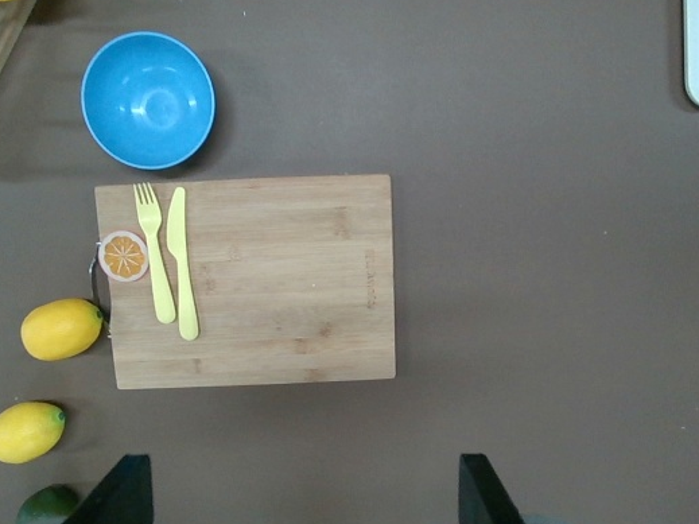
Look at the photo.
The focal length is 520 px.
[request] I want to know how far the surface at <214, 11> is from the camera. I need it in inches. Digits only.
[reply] 22.2
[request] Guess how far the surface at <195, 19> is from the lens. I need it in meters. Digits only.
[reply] 0.565
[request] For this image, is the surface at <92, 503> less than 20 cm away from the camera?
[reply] Yes.
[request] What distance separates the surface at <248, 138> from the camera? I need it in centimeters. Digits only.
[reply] 58.4
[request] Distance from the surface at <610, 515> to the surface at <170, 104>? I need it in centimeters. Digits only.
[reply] 73.2
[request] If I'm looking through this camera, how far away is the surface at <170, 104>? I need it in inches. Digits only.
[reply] 22.1
